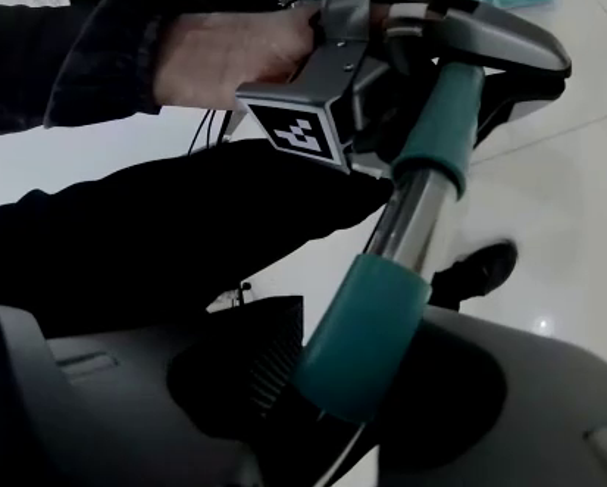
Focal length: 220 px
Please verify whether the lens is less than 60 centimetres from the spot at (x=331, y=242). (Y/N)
N
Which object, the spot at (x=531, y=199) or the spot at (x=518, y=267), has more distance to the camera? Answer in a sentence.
Between the spot at (x=531, y=199) and the spot at (x=518, y=267), the one lying at greater depth is the spot at (x=518, y=267).
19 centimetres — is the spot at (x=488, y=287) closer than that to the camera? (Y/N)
N
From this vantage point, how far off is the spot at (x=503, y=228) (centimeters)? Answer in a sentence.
The spot at (x=503, y=228) is at a depth of 39.6 centimetres.
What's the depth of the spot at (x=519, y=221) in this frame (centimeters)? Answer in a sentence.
The estimated depth of the spot at (x=519, y=221) from the camera is 36.3 centimetres.
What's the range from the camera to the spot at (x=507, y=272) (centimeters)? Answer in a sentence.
In camera coordinates, the spot at (x=507, y=272) has a depth of 38.9 centimetres.
